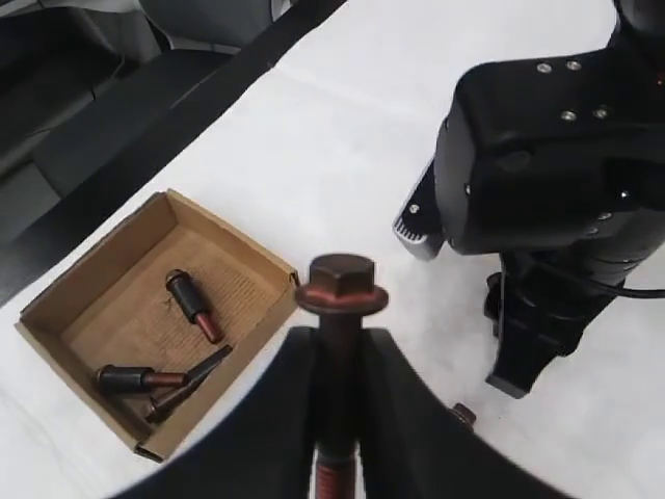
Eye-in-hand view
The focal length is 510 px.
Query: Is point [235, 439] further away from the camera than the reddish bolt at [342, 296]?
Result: no
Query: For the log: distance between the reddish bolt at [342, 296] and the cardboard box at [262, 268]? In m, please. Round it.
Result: Looks like 0.31 m.
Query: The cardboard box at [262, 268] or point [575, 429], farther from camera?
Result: The cardboard box at [262, 268] is deeper.
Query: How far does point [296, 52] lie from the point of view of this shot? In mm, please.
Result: 605 mm, roughly.
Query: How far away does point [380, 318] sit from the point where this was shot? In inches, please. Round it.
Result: Its depth is about 15 in.
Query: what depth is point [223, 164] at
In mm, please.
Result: I'd say 511 mm.
